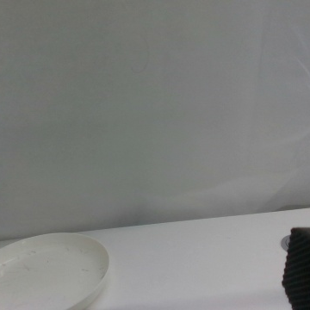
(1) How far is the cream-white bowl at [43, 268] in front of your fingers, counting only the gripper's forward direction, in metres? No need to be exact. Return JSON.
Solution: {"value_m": 0.33}
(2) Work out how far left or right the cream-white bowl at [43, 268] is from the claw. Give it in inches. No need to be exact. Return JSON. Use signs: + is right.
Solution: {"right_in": -4}
